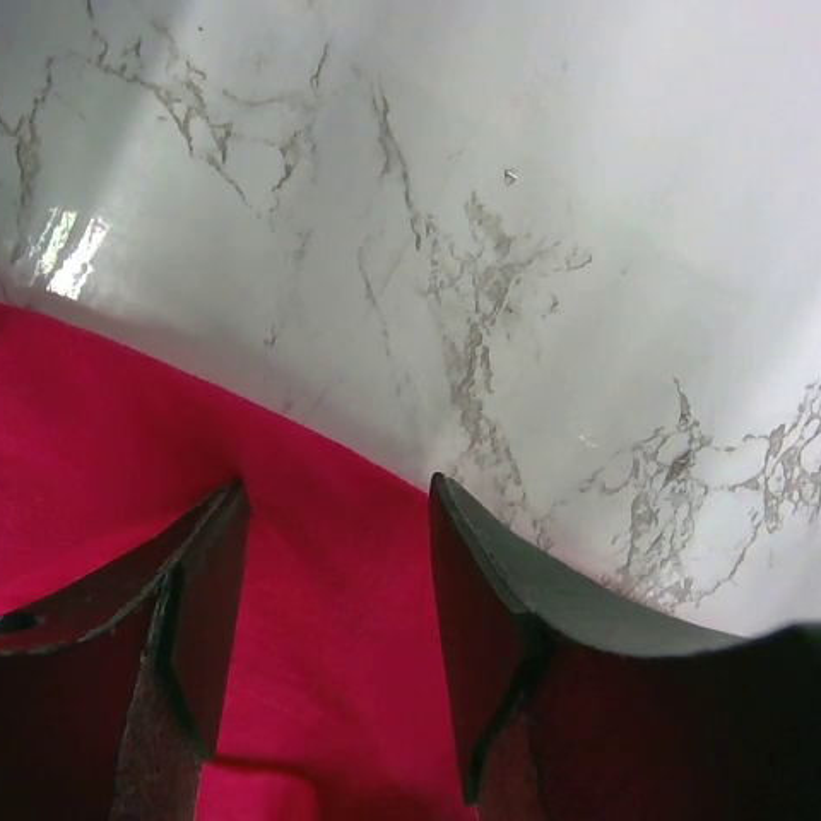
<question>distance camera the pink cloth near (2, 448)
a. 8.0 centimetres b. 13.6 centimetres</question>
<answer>b. 13.6 centimetres</answer>
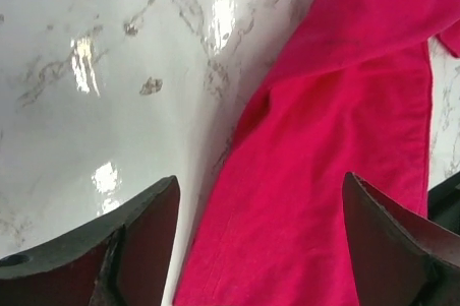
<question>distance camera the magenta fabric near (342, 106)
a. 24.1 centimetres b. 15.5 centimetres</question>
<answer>a. 24.1 centimetres</answer>
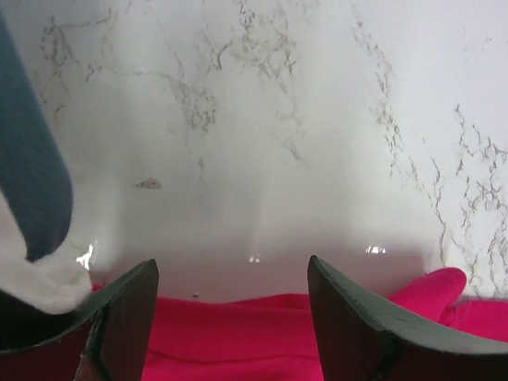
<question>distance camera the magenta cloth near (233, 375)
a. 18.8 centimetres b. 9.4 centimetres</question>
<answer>a. 18.8 centimetres</answer>
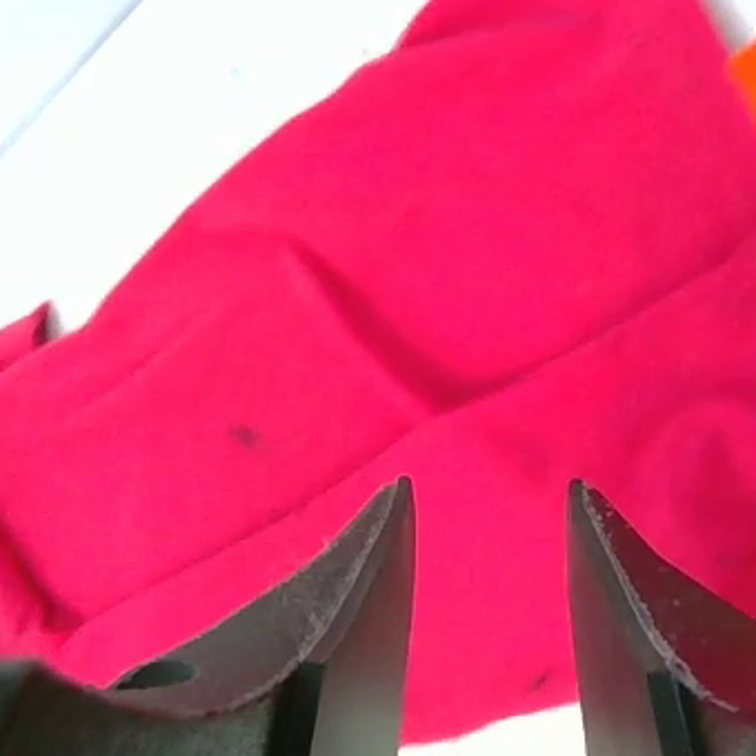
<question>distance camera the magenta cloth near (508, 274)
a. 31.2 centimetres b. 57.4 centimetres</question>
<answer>a. 31.2 centimetres</answer>
